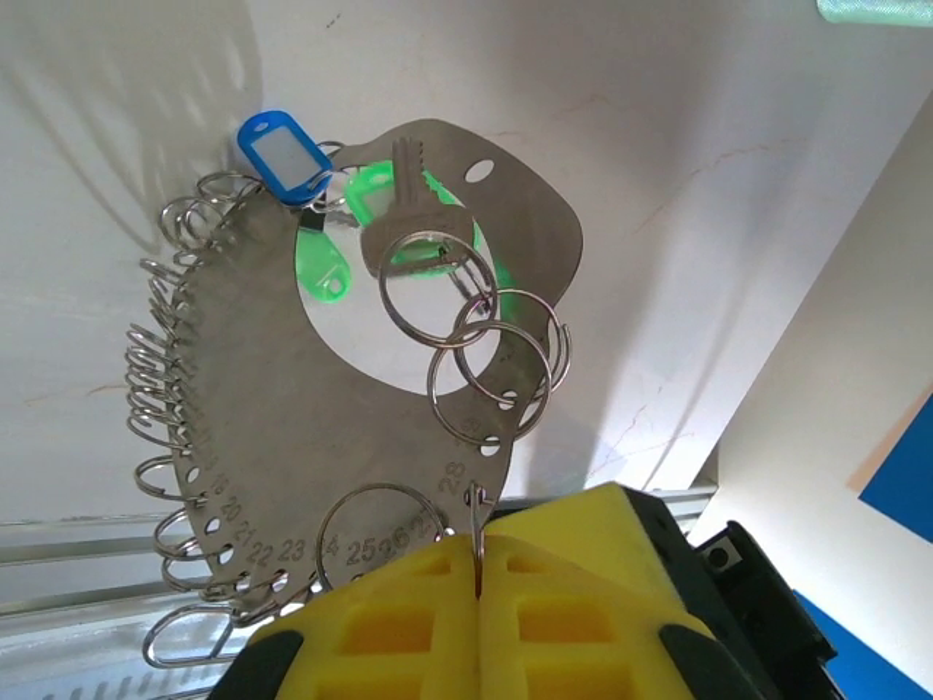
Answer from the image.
Operator: Point to a blue plastic tag, then give the depth in cm.
Robot: x=285, y=153, 19.6 cm
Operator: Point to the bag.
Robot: Bag not found.
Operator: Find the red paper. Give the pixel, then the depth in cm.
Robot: Red paper not found.
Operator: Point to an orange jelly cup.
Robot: Not in view.
